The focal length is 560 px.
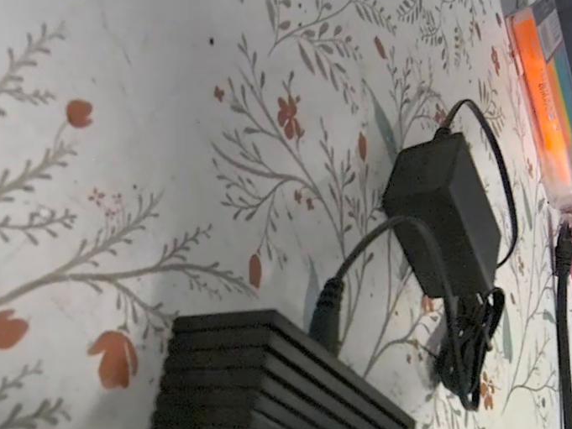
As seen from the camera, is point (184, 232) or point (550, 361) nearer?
point (184, 232)

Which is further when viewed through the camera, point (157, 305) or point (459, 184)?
point (459, 184)

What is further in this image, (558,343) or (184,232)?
(558,343)

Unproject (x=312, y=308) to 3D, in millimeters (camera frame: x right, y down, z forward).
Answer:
(7, 27, 172)

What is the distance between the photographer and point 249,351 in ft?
0.35

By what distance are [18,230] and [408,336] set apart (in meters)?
0.17

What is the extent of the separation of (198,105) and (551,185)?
381mm

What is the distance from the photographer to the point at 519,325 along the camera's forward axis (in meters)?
0.35

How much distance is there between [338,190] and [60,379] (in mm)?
123

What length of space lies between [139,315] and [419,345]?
0.481ft

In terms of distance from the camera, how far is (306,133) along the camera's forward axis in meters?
0.19

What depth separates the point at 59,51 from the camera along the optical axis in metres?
0.11

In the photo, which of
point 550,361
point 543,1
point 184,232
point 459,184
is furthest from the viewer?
point 543,1

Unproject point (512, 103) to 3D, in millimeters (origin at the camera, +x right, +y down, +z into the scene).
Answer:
(146, -66, 420)

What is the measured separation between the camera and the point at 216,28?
15.7cm

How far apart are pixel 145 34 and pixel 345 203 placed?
0.09m

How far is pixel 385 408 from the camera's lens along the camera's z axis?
138mm

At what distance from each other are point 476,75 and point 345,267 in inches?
8.33

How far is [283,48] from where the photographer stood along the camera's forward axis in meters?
0.18

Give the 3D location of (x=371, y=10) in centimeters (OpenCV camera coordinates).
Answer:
(3.2, -7.6, 24.9)

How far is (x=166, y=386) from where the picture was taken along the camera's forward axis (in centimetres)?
11.4

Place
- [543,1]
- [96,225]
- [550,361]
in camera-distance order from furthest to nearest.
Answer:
1. [543,1]
2. [550,361]
3. [96,225]

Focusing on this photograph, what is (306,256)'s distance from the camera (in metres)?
0.17
